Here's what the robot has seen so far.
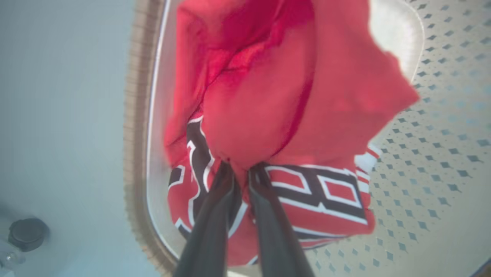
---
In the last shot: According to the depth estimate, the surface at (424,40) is 17.0 cm from the camera.
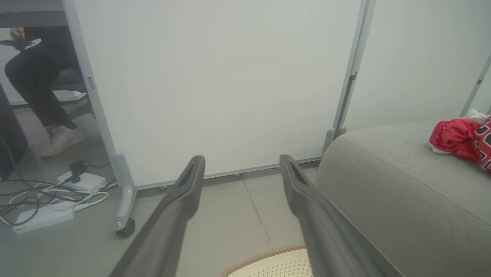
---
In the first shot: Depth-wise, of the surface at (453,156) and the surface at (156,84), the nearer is the surface at (156,84).
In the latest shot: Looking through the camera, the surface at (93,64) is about 52.3 cm away.
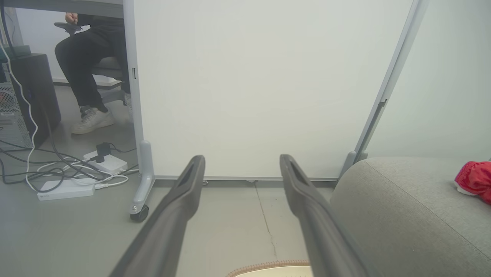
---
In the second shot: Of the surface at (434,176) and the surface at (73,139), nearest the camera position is the surface at (434,176).
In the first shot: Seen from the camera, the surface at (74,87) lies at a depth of 26.5 cm.
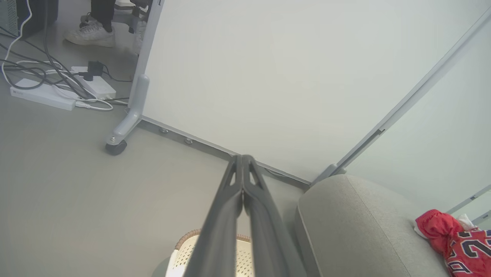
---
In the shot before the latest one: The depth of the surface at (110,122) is 138.2 cm.
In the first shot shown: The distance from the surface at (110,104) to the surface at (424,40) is 37.8 cm.
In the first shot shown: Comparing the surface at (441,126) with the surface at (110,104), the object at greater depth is the surface at (110,104).
